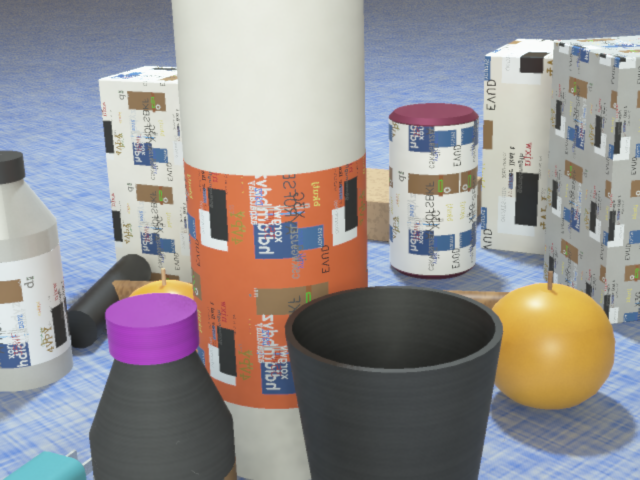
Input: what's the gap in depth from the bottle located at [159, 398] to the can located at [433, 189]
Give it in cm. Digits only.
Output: 39.9
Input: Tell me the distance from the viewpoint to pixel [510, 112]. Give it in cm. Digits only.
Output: 76.9
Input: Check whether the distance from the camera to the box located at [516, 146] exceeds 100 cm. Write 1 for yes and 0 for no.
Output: 0
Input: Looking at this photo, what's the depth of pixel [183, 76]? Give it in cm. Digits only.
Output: 45.1
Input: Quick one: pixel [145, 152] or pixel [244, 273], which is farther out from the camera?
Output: pixel [145, 152]
